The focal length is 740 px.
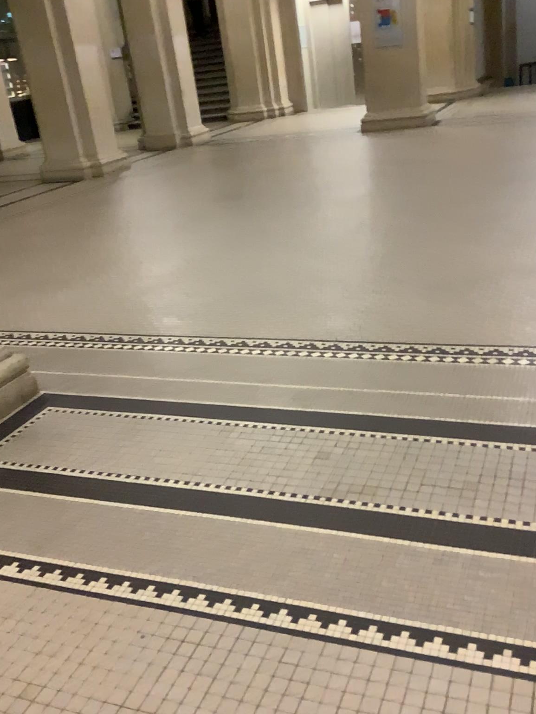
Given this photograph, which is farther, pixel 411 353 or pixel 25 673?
pixel 411 353

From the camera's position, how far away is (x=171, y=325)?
411 cm

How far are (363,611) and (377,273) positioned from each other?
288 centimetres

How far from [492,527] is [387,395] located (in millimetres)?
944

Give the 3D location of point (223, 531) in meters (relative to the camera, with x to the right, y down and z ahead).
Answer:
(-0.14, 0.54, 2.31)

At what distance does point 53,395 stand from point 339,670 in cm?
216

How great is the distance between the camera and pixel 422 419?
2784 mm

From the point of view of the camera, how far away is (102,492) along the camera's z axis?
8.59 ft

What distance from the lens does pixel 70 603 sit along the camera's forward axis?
209cm

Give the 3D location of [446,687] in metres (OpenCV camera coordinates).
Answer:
(0.40, 0.73, 1.64)

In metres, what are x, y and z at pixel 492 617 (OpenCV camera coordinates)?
(0.55, 0.64, 1.81)

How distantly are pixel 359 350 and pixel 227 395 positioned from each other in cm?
69

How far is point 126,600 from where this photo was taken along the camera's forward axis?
2.07 m

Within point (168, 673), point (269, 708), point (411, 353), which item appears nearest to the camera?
point (269, 708)

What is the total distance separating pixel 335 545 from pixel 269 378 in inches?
50.0

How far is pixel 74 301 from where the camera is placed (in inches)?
183

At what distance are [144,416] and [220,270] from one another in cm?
194

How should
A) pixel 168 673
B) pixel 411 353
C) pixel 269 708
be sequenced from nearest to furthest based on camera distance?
pixel 269 708 < pixel 168 673 < pixel 411 353

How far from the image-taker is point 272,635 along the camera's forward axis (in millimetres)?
1859

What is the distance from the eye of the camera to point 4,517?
8.38ft

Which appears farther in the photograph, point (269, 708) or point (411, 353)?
point (411, 353)

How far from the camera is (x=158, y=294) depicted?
4597 millimetres
